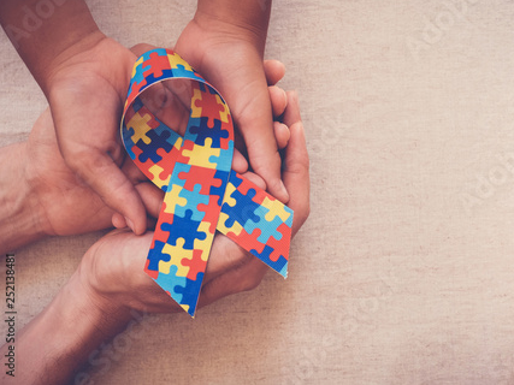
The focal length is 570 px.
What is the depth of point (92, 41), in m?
0.366
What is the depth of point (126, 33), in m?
0.406
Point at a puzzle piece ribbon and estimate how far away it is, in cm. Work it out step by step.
Pixel: (198, 183)
Endpoints: (149, 51), (193, 315)
Size in pixels = sqrt((193 - 149)^2 + (315 - 51)^2) = 268 px
Real size ≈ 16.5 cm
Distance = focal length * real size / size in pixels = 570 * 16.5 / 268 = 35.1 cm
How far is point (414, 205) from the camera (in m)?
0.402
